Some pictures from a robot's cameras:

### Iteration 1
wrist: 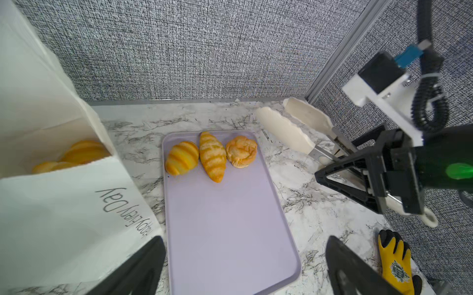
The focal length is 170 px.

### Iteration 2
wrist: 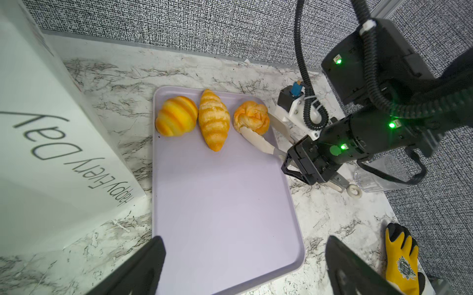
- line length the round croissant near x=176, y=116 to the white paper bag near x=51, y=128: 22.1 cm.

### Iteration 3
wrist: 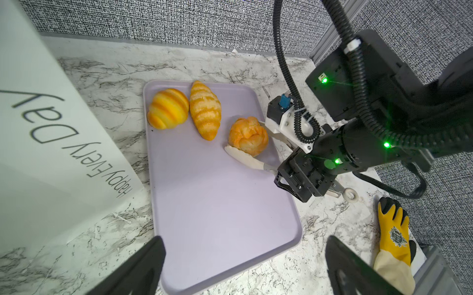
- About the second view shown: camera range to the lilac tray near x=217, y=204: 30.8 cm.
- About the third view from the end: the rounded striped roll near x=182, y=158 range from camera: 37.3 cm.
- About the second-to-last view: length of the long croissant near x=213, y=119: 11.6 cm.
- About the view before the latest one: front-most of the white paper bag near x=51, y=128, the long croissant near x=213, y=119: The white paper bag.
